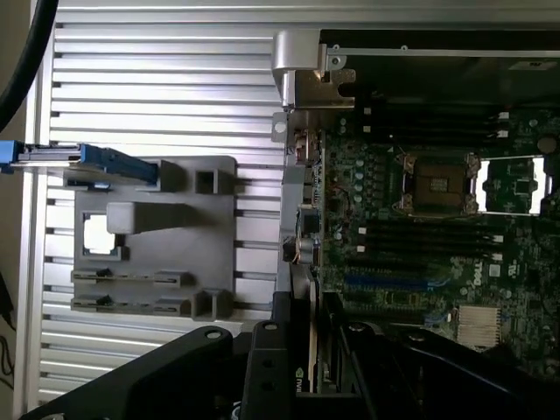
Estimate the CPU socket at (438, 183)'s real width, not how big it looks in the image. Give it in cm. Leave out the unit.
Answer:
7.9
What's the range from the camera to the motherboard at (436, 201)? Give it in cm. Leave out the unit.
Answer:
39.2
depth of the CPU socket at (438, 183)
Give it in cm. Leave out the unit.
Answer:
39.1
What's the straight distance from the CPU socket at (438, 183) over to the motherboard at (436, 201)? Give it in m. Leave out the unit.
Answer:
0.021
